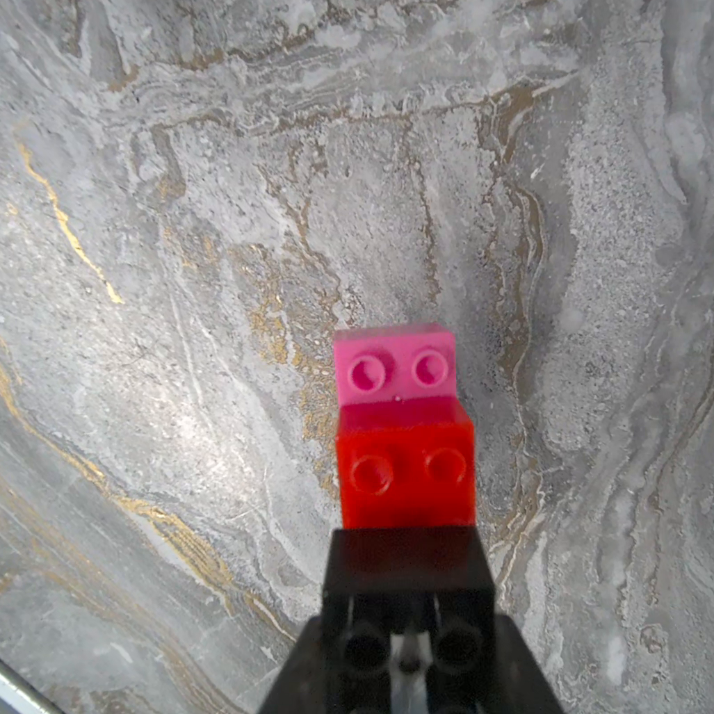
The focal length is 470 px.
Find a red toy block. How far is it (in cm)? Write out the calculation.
Location: (403, 443)
Edge pixels: (337, 464), (474, 460)
Size in pixels = sqrt((474 - 337)**2 + (464 - 460)**2) = 137 px
Real size ~ 2.9 cm
Distance from the camera = focal length * real size / size in pixels = 470 * 2.9 / 137 = 9.9 cm
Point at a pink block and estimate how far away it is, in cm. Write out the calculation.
Location: (394, 362)
Edge pixels: (334, 368), (455, 358)
Size in pixels = sqrt((455 - 334)**2 + (368 - 358)**2) = 121 px
Real size ~ 2.9 cm
Distance from the camera = focal length * real size / size in pixels = 470 * 2.9 / 121 = 11.3 cm
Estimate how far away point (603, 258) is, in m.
0.229
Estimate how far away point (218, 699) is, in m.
0.246
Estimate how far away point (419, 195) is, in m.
0.207
